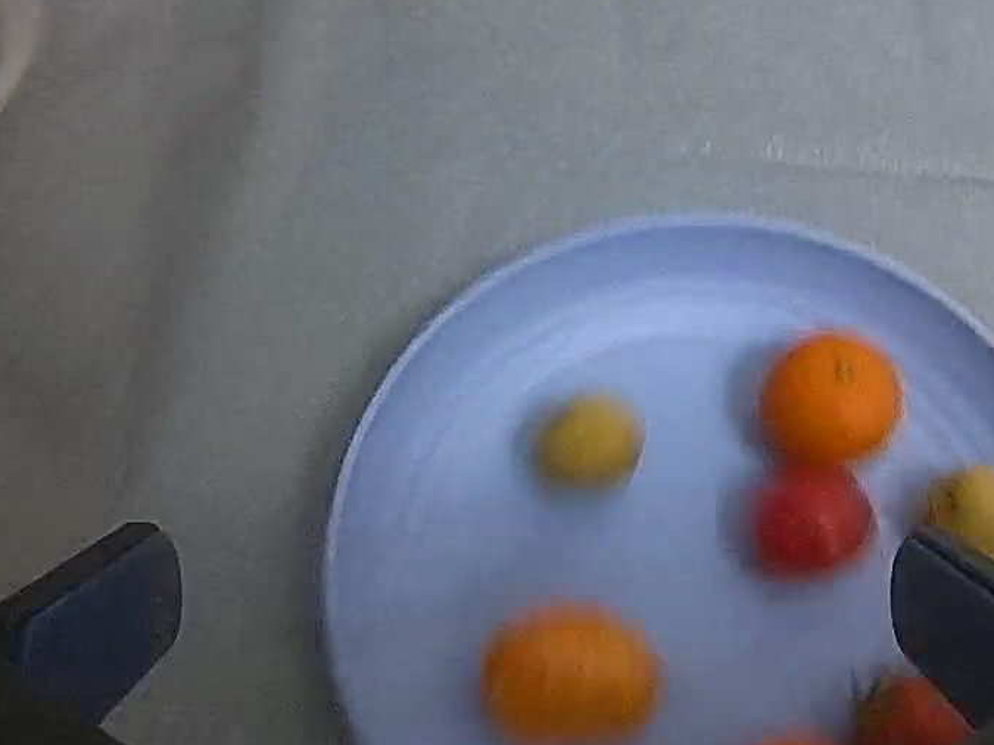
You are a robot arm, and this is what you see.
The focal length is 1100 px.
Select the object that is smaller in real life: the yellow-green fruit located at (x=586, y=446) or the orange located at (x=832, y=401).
yellow-green fruit
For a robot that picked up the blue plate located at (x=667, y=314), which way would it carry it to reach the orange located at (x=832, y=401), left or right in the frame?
right
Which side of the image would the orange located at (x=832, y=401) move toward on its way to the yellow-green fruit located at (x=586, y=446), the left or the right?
left
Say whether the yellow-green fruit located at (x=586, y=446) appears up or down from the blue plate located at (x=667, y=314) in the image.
down
